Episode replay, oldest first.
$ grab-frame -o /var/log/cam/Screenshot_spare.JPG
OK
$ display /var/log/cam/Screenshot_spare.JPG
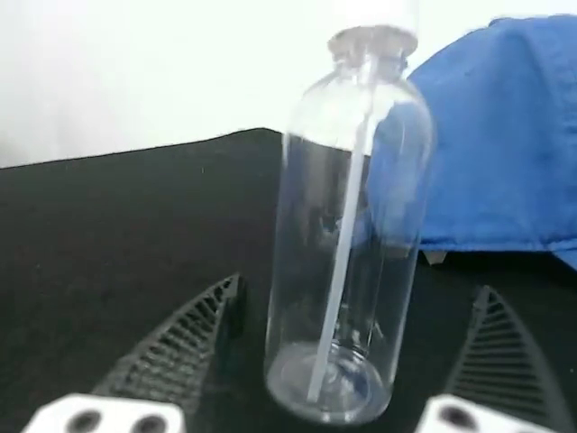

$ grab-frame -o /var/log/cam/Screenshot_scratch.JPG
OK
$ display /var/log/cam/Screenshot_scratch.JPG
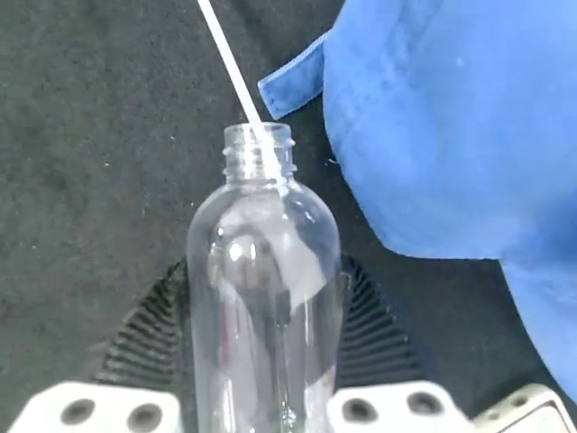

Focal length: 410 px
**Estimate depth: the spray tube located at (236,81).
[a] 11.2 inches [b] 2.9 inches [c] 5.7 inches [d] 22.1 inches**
[c]

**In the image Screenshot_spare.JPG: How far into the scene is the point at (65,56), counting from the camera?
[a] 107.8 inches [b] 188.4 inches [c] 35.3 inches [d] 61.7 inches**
[c]

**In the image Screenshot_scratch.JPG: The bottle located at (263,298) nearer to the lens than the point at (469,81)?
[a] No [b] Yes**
[a]

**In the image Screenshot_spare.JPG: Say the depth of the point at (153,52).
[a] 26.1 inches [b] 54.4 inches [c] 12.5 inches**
[a]

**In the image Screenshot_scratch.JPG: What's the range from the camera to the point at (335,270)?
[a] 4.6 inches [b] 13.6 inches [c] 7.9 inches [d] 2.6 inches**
[a]

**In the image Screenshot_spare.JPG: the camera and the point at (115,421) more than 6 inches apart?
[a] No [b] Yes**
[a]

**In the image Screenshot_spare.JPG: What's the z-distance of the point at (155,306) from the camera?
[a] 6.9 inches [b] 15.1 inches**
[a]

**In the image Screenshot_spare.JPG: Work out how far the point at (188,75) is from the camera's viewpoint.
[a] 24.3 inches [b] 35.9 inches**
[a]

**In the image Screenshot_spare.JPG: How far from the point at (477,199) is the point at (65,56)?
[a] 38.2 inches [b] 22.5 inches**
[a]

